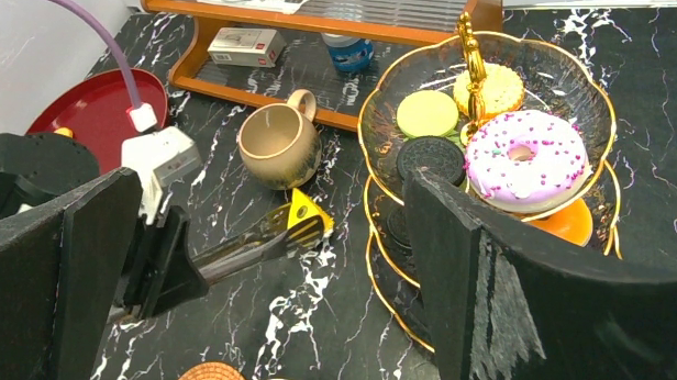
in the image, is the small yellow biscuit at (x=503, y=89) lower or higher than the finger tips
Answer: Higher
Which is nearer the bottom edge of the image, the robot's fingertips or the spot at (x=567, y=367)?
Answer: The spot at (x=567, y=367)
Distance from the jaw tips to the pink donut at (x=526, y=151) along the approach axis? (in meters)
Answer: 0.091
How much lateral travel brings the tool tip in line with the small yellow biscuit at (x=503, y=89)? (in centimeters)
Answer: 16.0 right
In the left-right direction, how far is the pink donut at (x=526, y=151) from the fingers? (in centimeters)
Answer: 15.4 right
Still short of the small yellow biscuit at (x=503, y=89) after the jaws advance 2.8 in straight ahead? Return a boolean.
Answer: True
